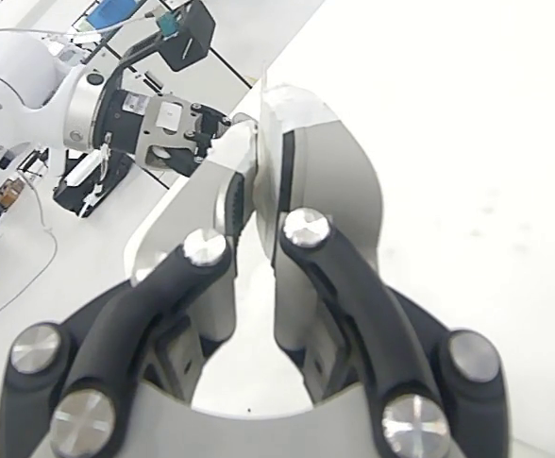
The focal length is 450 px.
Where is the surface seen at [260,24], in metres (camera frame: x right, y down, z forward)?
(-0.102, -1.822, 3.796)

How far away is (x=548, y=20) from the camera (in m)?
0.340

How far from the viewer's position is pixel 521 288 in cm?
26.0

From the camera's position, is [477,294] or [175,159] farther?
[175,159]

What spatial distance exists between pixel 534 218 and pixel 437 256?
0.201ft

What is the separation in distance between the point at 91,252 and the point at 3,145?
3.038 meters

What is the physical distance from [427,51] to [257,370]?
0.333 m

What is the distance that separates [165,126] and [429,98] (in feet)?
0.771

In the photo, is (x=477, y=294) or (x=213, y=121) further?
(x=213, y=121)

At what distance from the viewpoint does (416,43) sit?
456 mm

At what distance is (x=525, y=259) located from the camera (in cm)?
26.6

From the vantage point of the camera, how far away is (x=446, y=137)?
0.356 meters

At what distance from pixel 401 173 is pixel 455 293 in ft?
0.385

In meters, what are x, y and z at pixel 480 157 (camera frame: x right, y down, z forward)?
(0.144, -0.050, 0.322)

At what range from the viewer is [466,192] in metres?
0.317

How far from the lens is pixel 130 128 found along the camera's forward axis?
384 mm

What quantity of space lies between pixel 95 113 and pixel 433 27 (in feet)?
1.149

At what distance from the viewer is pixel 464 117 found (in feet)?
1.159

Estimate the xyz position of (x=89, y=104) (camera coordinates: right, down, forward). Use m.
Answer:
(-0.157, -0.103, 0.361)

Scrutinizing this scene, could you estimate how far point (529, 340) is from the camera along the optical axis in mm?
246
